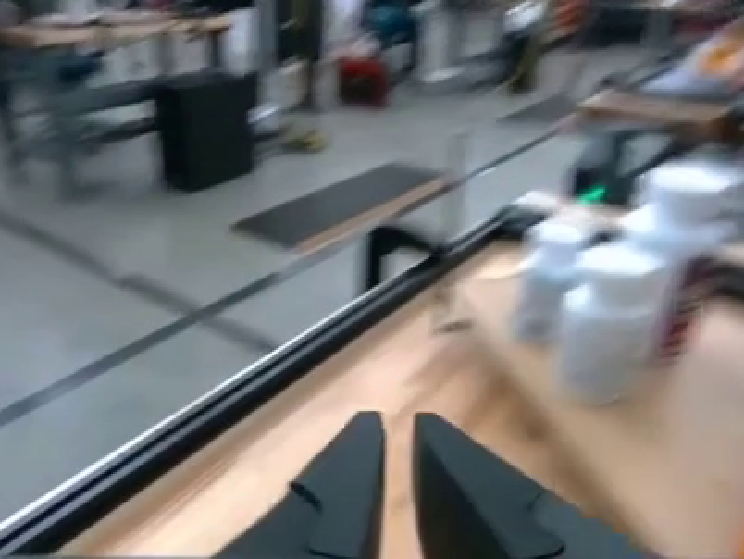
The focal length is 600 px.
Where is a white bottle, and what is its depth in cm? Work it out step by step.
Pixel: (609, 306)
Edges: (587, 400), (625, 245)
Apparent span = sqrt((625 - 587)**2 + (400 - 245)**2) = 160 px
True span ~ 10.8 cm
Depth = focal length * true span / apparent span = 600 * 10.8 / 160 = 40.5 cm
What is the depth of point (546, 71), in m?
5.153
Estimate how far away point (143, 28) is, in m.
3.128
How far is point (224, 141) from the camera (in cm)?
334.6
